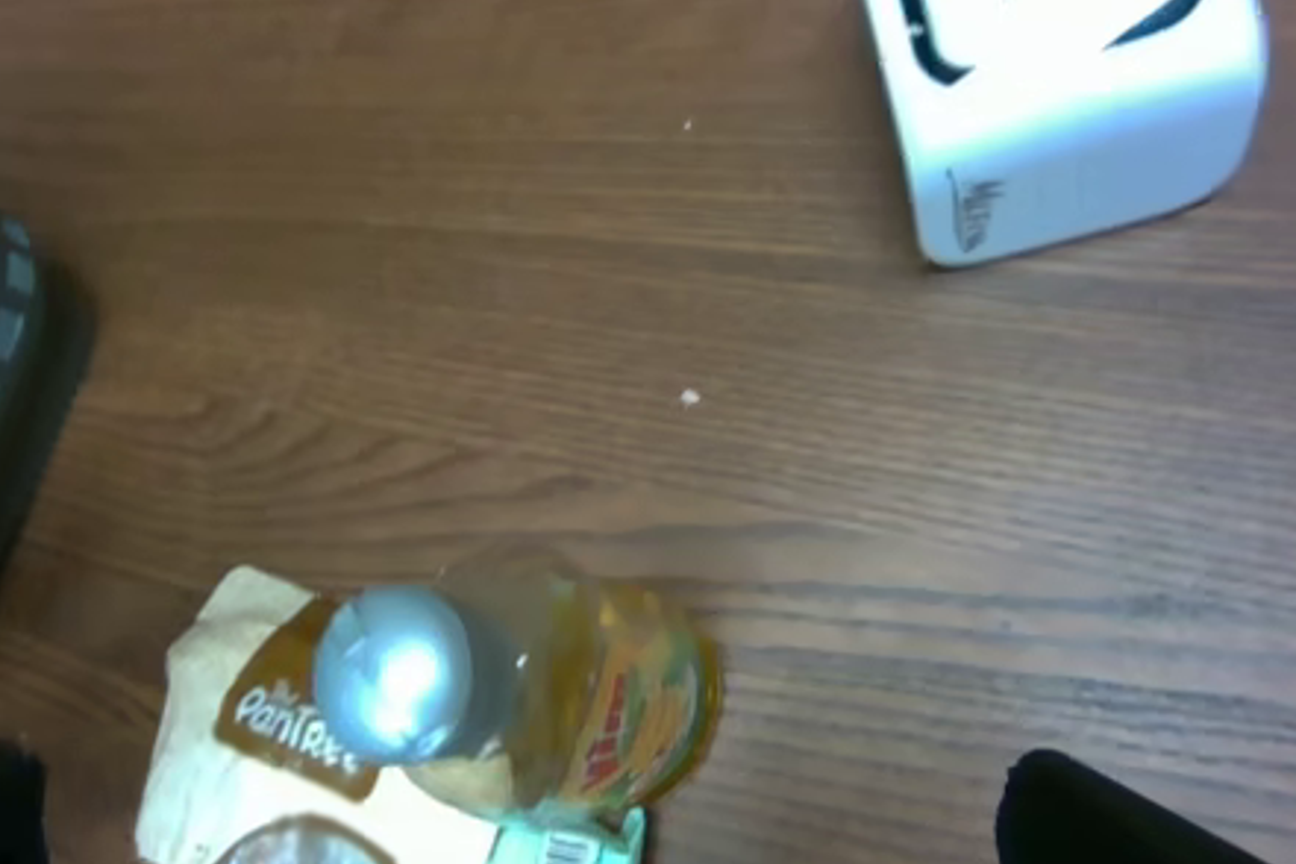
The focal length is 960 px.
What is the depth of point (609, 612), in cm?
21.3
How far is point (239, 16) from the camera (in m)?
0.49
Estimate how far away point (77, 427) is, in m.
0.45
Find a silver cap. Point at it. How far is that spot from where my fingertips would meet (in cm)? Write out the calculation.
Where the fingertips would meet: pixel (541, 795), depth: about 9.5 cm
Silver cap: pixel (392, 668), depth: about 15.7 cm
Forward = object depth - fingertip depth = 15.7 - 9.5 = 6.2 cm
Right of the fingertips: about -2.5 cm
Down from the fingertips: about 0.2 cm
Total distance = sqrt(forward^2 + right^2 + down^2) = sqrt(6.2^2 + (-2.5)^2 + 0.2^2) = 6.7 cm
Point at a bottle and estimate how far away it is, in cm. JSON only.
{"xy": [515, 680], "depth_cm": 17.7}
